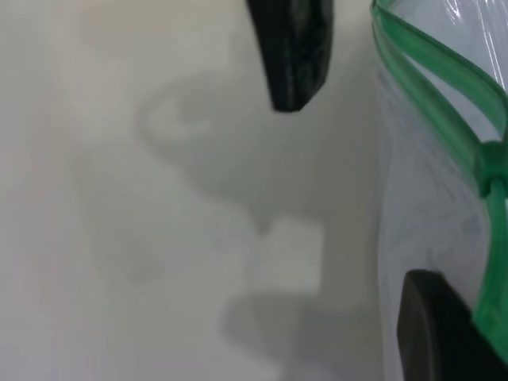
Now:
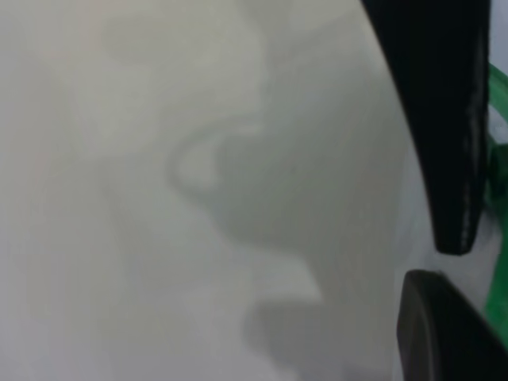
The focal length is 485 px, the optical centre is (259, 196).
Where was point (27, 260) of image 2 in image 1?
out of view
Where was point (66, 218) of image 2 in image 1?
[29, 183]
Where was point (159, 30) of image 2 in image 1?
out of view
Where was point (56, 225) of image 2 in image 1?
[19, 189]
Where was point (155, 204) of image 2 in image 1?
[122, 168]
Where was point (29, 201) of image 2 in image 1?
out of view
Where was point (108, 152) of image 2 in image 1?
[73, 115]
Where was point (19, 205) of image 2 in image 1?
out of view
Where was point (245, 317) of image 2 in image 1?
[214, 279]
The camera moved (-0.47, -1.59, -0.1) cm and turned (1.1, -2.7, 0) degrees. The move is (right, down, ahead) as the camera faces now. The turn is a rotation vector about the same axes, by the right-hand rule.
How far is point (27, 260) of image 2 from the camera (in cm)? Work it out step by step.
In image 1: out of view, so can't triangulate
Estimated depth ≈ 29.8 cm
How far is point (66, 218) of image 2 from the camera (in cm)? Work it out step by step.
In image 1: (29, 183)
Lens distortion: small
With the camera's turn undone = (29, 183) rotated by (-1.1, 2.7, 0) degrees = (56, 192)
Parallax in y = 192 - 218 = -26 px
Pixels from centre = 192 - 196 = -4 px
Depth = (focal length × move down - pixels from centre × move ahead) / parallax = (485 × (-1.59) - (-4) × (-0.1)) / (-26) = (-771.15 - 0.4) / (-26) = -771.55 / (-26) = 29.7 cm
